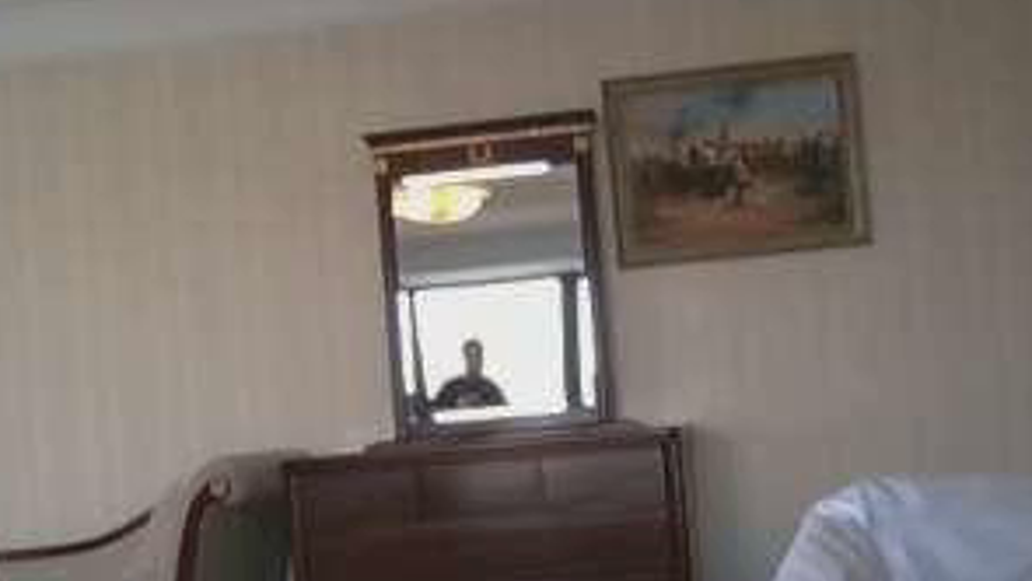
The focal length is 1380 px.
Ignore everything else; how wide is the framed painting located at 732,159?
1) 0.75 meters
2) 2.21 meters
3) 1.29 meters
4) 0.44 meters
Answer: 1) 0.75 meters
